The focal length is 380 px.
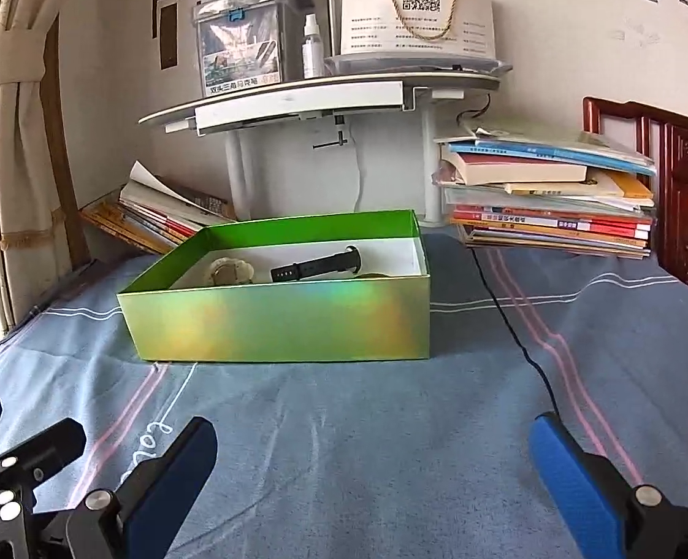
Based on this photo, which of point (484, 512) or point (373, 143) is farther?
point (373, 143)

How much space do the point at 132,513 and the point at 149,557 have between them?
0.012 m

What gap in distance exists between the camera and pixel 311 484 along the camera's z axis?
19.6 cm

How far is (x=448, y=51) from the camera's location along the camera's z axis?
1.606ft

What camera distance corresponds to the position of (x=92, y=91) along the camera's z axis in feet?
1.912

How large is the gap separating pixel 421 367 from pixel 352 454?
0.100 m

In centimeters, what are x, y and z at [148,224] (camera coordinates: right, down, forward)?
(-34.8, -10.2, 60.5)

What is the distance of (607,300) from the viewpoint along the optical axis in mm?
332

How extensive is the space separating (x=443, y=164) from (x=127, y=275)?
0.538 meters

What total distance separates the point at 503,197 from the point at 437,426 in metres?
0.329

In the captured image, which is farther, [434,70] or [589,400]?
[434,70]

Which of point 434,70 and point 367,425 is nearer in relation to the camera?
point 367,425

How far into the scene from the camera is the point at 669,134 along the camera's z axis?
54.8cm

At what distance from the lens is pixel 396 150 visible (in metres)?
0.669

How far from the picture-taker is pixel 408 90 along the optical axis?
0.384m

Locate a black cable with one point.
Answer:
(515, 336)

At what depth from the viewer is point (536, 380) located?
0.247 meters

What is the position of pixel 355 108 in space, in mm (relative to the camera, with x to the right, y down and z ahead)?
(11, -208, 428)
